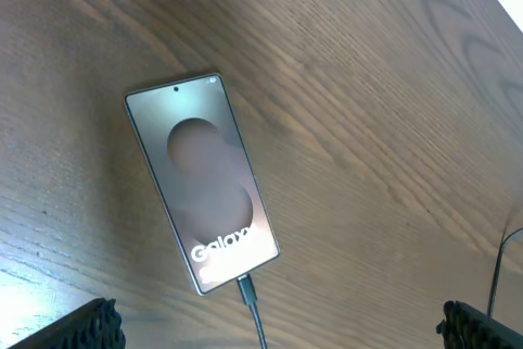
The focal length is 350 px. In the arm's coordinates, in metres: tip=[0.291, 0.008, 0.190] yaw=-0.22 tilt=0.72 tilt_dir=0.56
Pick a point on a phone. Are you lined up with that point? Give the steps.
Phone: at (181, 113)
Going straight down, the gripper lands at: (147, 245)
Error right in the picture: about 0.021 m
Error up in the picture: about 0.100 m
Picture right, in the arm's axes = (cos(yaw), sin(yaw)) = (cos(-0.22), sin(-0.22)) = (0.976, -0.218)
Picture up, in the arm's axes = (-sin(yaw), cos(yaw)) = (0.218, 0.976)
Move = error right * picture right + error up * picture up = 0.021 * (0.976, -0.218) + 0.100 * (0.218, 0.976) = (0.042, 0.093) m
Goal = tip + move = (0.291, 0.008) + (0.042, 0.093) = (0.333, 0.101) m
Length of the move = sqrt(0.042^2 + 0.093^2) = 0.102 m
Lined up (within 0.02 m)? 0.102 >= 0.02, so no
